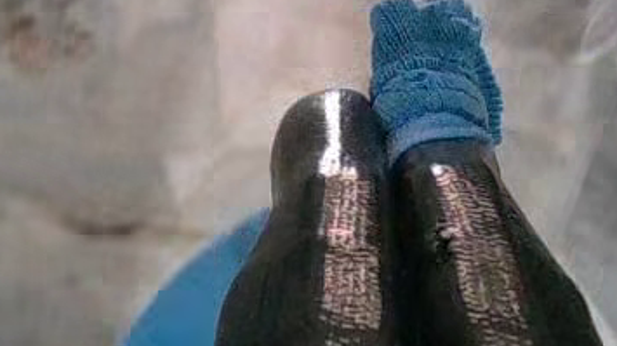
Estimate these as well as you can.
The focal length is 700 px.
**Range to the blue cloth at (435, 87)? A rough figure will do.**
Depth: 9 centimeters.

